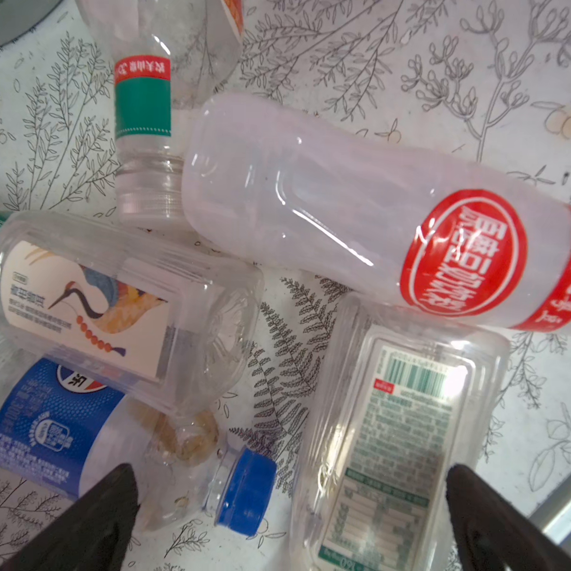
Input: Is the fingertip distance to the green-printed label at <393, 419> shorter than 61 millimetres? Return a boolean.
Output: true
